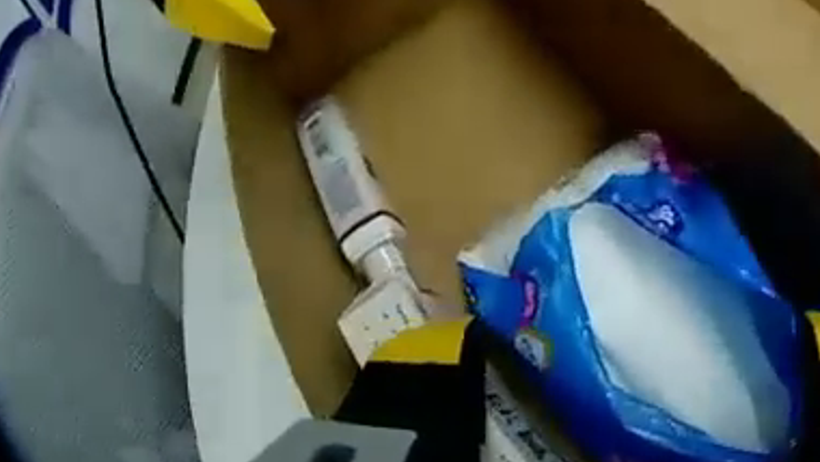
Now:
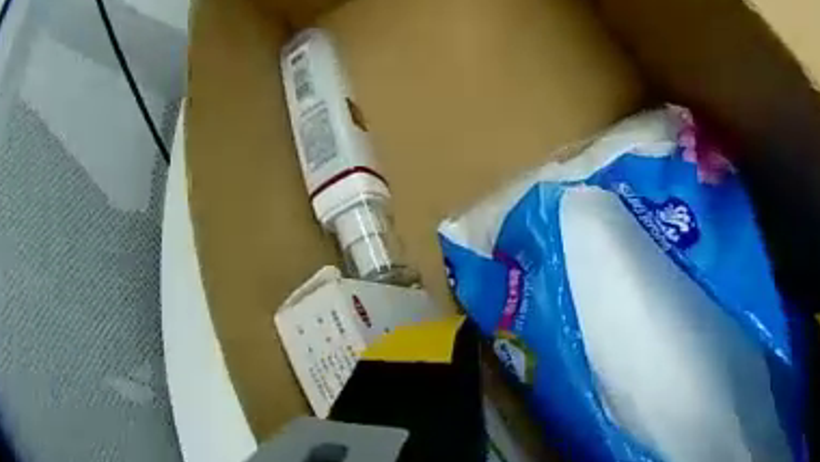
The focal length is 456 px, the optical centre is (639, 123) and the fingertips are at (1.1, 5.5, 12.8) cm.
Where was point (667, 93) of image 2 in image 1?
[639, 122]
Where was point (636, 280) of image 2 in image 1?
[633, 263]
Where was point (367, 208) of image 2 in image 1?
[393, 245]
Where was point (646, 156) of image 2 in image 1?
[630, 175]
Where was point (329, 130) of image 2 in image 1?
[349, 182]
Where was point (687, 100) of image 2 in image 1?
[656, 126]
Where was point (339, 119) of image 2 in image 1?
[358, 172]
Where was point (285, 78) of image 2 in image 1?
[303, 141]
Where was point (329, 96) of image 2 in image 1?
[346, 153]
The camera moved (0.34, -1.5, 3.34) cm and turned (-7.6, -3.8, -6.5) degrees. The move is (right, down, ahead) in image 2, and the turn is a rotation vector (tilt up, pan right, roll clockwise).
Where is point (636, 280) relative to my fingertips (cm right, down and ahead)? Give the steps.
Same point in image 1: (633, 263)
Lens distortion: small
Without the rotation = (633, 263) rotated by (7.6, 3.8, 6.5) degrees = (651, 199)
Shift in y = 199 − 280 = -81 px
Pixels from centre = 199 − 123 = 76 px
Depth = (focal length × move down − pixels from centre × move ahead) / shift = (456 × (-1.5) − 76 × 3.34) / (-81) = (-684 − 253.84) / (-81) = -937.84 / (-81) = 11.6 cm
Right of the camera ≈ -0.1 cm
Down from the camera ≈ 4.2 cm
Offset = (right, down, depth) − fingertips = (-0.1, 4.2, 11.6) − (1.1, 5.5, 12.8) = (-1.2, -1.3, -1.2) cm
Would the fingertips close on that exact spot? maybe
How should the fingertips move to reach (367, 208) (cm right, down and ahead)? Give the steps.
Same point in image 1: (393, 245)
Lens distortion: significant, but it mostly cancels in the depth
Without the rotation = (393, 245) rotated by (7.6, 3.8, 6.5) degrees = (427, 154)
Shift in x = 427 − 367 = 60 px
Pixels from centre = 427 − 639 = -212 px
Depth = (focal length × move right − pixels from centre × move ahead) / shift = (456 × 0.34 − (-212) × 3.34) / 60 = (155.04 − (-708.08)) / 60 = 863.12 / 60 = 14.4 cm
Right of the camera ≈ -10.0 cm
Down from the camera ≈ 3.1 cm
Offset = (right, down, depth) − fingertips = (-10.0, 3.1, 14.4) − (1.1, 5.5, 12.8) = (-11.1, -2.4, 1.6) cm
Would the fingertips close on that exact spot? no
